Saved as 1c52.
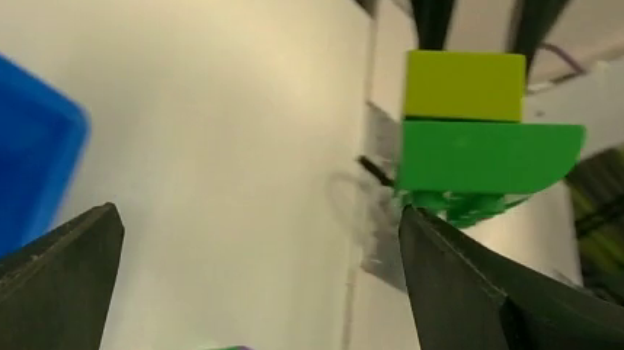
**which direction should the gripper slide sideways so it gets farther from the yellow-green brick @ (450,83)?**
left

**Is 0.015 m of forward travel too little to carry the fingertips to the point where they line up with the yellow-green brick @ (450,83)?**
yes

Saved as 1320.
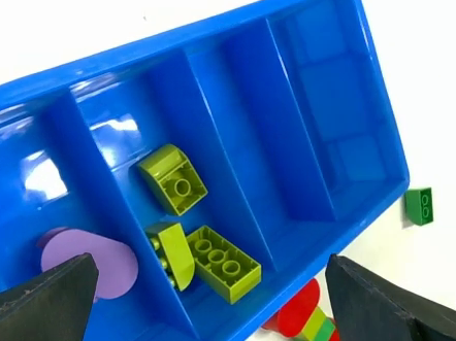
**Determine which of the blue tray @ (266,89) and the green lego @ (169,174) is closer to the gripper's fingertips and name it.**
green lego

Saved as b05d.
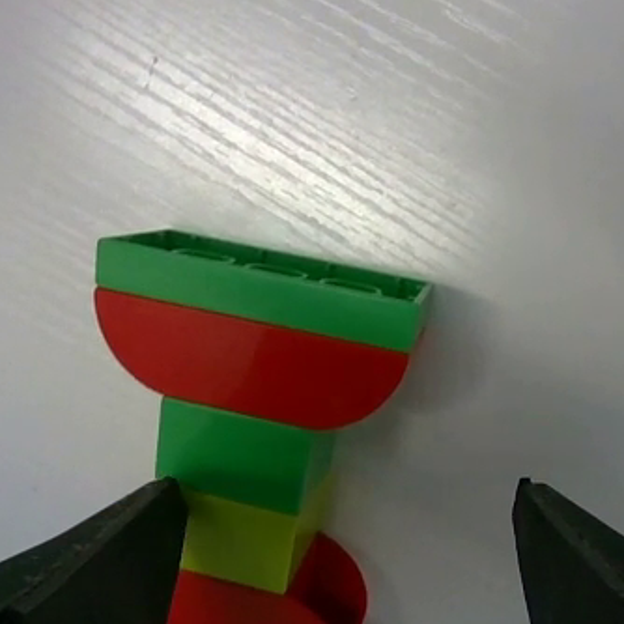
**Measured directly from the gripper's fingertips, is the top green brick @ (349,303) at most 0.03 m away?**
no

